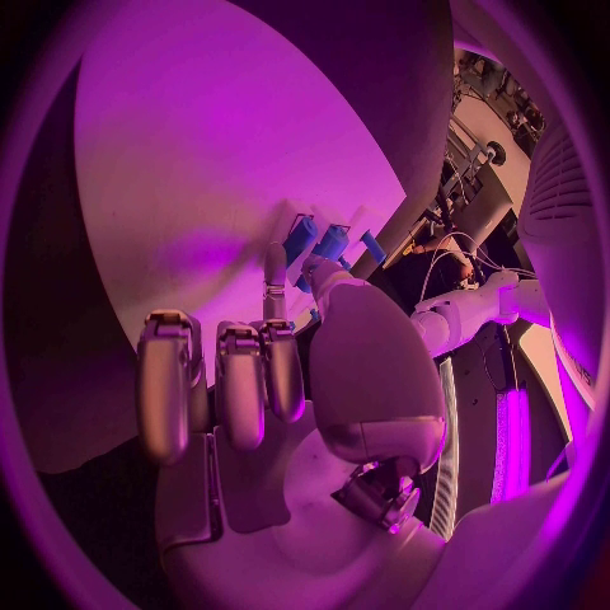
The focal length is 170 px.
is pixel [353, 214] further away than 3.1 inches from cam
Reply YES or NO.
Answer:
YES
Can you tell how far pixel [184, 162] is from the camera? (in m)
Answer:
0.051 metres
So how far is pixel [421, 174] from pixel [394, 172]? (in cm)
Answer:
14.2 centimetres
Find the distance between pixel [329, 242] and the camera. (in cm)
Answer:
13.3 centimetres
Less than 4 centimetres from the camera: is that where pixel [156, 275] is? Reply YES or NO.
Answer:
NO
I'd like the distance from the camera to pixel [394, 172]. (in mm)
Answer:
171 millimetres
